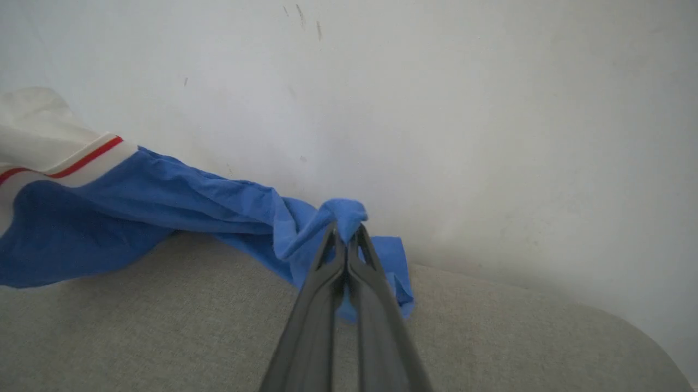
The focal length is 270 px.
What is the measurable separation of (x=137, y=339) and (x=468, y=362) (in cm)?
27.4

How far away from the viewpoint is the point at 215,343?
0.709 feet

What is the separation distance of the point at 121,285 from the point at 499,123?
0.390 meters

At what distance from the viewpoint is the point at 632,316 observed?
1.186 feet

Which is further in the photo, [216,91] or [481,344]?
[216,91]

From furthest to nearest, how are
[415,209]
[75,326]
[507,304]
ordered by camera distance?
[415,209]
[507,304]
[75,326]

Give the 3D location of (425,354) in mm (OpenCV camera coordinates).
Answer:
(66, 135, 224)

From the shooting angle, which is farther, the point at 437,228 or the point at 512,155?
the point at 437,228

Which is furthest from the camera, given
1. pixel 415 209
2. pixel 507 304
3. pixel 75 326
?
pixel 415 209

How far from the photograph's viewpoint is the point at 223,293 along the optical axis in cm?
25.3

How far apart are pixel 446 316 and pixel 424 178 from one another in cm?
14.8

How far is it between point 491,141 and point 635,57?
119 mm

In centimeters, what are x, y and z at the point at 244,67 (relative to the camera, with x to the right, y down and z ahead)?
(-11.0, -13.7, 28.6)

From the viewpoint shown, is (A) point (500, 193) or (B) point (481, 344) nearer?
(B) point (481, 344)

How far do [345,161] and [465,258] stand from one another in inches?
8.67

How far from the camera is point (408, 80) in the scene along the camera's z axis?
25.0 centimetres

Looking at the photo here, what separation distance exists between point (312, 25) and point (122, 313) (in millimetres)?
306

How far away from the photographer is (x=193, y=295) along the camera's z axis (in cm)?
24.8

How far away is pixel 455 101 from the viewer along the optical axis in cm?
25.0

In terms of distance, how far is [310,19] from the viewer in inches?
9.43

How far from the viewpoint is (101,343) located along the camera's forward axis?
0.206 meters

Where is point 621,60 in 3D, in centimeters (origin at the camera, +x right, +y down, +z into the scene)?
(21.3, -10.5, 19.6)

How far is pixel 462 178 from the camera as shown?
0.987ft
